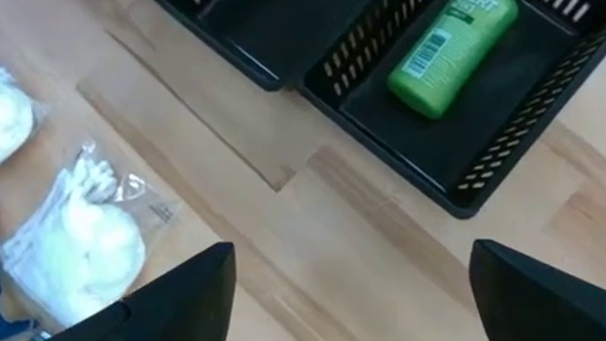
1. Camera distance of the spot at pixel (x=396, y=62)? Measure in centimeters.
28.5
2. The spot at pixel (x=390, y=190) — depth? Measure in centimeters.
27.6
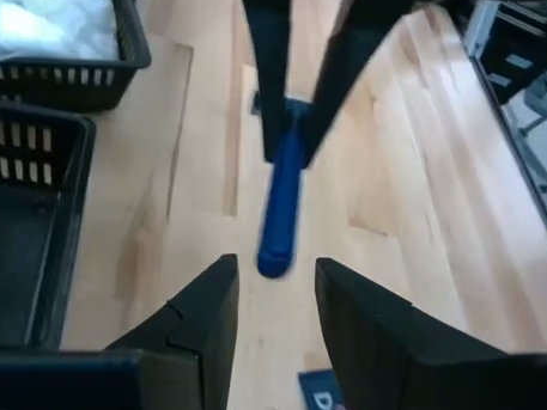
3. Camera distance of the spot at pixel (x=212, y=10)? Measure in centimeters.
36.5
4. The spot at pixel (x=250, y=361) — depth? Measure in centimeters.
20.8
